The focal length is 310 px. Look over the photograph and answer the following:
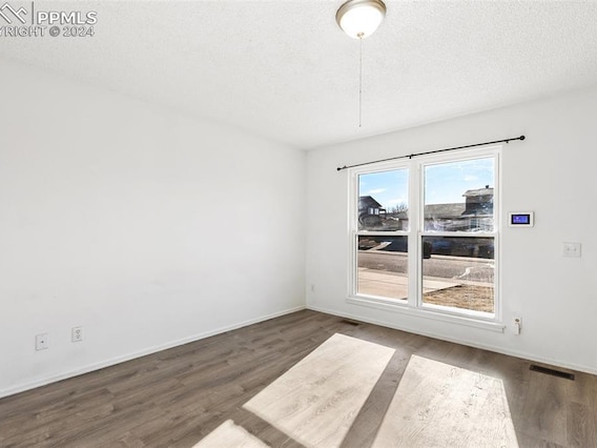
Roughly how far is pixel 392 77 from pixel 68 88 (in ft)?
9.65

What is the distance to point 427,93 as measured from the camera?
3.08m

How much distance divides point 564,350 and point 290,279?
3.43 metres

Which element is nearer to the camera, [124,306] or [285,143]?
[124,306]

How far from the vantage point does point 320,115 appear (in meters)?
3.70

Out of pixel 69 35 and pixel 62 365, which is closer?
pixel 69 35

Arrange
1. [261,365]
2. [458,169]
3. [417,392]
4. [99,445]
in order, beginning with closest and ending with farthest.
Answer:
1. [99,445]
2. [417,392]
3. [261,365]
4. [458,169]

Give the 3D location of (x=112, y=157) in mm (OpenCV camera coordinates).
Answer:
(-1852, -667, 3123)

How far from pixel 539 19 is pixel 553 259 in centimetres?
225

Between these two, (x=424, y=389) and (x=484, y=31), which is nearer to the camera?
(x=484, y=31)

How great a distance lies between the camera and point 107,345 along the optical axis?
121 inches

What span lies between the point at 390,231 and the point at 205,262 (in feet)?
8.42

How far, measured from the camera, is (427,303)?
13.2 ft

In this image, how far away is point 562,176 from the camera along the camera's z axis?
10.00 ft

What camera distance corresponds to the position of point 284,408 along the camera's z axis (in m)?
2.34

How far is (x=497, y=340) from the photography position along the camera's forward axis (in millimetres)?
3408

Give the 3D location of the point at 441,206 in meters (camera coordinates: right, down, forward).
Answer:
(1.83, -0.22, 3.95)

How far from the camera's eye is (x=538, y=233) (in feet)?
10.5

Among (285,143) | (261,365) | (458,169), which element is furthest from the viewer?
(285,143)

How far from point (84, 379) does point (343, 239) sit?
11.5 ft

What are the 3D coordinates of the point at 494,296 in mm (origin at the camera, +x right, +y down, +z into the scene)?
(2223, 816, 3496)

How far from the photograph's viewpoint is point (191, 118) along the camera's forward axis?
3770mm

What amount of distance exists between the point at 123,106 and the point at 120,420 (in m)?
2.82
